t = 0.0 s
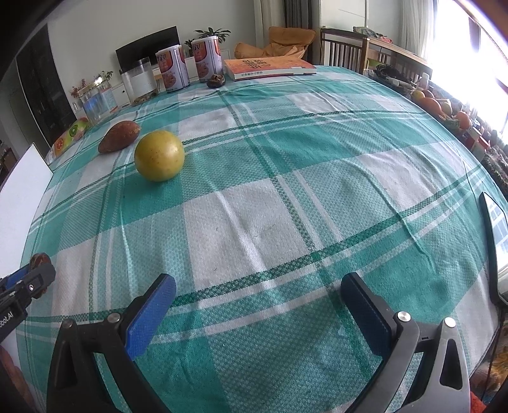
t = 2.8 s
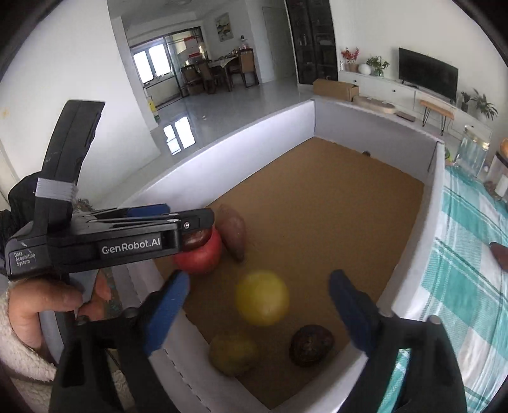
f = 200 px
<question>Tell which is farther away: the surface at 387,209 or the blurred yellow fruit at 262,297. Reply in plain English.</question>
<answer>The surface at 387,209 is the more distant one.</answer>
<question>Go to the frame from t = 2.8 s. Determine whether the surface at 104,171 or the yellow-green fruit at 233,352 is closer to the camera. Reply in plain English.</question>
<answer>The yellow-green fruit at 233,352 is the nearer one.</answer>
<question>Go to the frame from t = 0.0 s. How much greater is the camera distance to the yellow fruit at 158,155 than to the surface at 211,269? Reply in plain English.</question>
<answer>Close to 2.4 cm.</answer>
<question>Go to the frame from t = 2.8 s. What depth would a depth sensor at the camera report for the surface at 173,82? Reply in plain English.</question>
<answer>372.5 cm from the camera.</answer>
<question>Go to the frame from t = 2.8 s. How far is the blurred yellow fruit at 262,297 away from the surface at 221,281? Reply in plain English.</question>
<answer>It comes to 7.6 cm.</answer>
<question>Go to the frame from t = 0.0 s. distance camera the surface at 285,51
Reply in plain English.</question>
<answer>Maybe 125.4 cm.</answer>
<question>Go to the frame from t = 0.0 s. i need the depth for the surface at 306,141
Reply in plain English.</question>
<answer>Depth: 19.2 cm.</answer>
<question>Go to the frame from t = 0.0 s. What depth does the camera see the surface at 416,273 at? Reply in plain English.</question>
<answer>That's 10.2 cm.</answer>
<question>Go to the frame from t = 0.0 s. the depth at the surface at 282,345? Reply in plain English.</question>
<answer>The camera is 8.9 cm from the surface at 282,345.</answer>
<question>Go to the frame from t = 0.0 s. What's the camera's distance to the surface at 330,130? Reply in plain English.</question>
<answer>It's roughly 20.6 cm from the lens.</answer>
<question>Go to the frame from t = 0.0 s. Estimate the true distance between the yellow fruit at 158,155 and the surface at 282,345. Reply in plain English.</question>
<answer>It comes to 16.5 cm.</answer>
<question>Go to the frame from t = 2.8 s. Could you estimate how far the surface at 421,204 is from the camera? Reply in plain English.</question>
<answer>It's 22.8 cm away.</answer>
